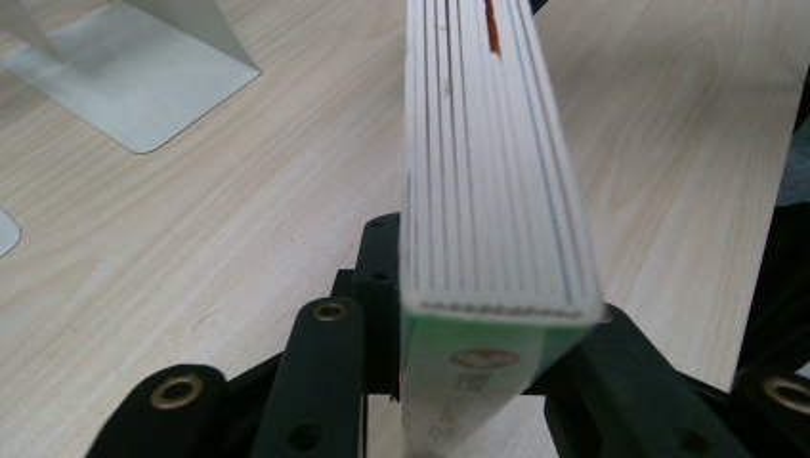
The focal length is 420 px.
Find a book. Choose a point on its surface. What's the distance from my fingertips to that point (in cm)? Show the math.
Where the fingertips would meet: pixel (440, 256), depth ≈ 11.4 cm
Book: pixel (499, 283), depth ≈ 4.6 cm
Forward = object depth − fingertip depth = 4.6 − 11.4 = -6.8 cm
Right of the fingertips ≈ 0.1 cm
Down from the fingertips ≈ -0.1 cm
Total distance = √(forward² + right² + down²) = √((-6.8)² + 0.1² + (-0.1)²) = 6.8 cm
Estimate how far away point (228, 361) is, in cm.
15.6
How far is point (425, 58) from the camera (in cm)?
6.2
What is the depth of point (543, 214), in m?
0.050
